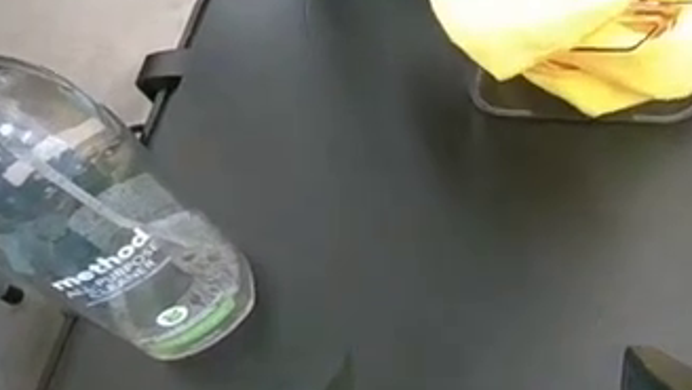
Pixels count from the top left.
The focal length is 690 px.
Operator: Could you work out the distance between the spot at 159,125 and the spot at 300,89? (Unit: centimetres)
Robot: 10.5 centimetres
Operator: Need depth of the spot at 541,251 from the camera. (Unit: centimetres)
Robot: That's 37.3 centimetres.
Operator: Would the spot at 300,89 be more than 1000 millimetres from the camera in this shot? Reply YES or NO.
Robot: NO
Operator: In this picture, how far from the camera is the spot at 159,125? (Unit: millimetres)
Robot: Its depth is about 510 millimetres.
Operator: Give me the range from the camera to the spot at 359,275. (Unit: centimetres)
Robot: Somewhere near 40.0 centimetres.
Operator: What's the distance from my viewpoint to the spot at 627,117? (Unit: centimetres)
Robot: I'd say 39.9 centimetres.
